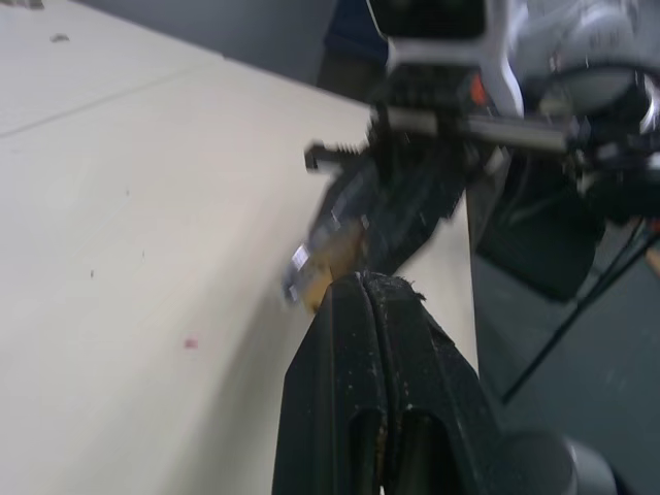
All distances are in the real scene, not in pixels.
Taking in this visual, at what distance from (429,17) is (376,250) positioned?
0.081 metres

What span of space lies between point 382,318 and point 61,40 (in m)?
0.557

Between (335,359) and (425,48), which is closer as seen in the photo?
(335,359)

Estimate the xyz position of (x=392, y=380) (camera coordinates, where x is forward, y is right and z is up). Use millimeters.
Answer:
(61, 9, -19)

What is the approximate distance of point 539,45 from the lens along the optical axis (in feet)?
0.680

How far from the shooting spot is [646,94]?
8.43 inches

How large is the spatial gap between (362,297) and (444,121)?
9.0 cm

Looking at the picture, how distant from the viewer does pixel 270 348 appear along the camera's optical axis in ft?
0.671

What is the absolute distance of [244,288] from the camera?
23.3 cm

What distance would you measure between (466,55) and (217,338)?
0.164 meters

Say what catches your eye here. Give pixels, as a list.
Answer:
- padlock (321, 264)

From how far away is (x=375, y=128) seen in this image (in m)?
0.154

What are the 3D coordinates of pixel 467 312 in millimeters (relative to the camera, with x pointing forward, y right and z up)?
(273, 93, -42)

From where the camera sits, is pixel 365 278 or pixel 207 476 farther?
pixel 207 476

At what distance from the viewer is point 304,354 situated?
0.233ft

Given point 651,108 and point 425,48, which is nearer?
point 425,48

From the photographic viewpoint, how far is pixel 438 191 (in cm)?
13.7

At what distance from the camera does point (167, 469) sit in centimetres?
14.9
